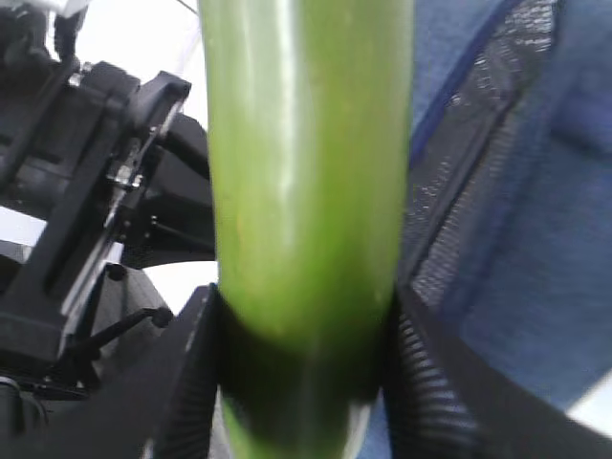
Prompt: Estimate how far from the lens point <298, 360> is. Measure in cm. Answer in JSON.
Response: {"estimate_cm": 9.9}

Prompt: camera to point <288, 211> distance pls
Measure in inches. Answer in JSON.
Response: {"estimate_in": 3.5}

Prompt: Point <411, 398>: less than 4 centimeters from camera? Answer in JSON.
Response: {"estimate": false}

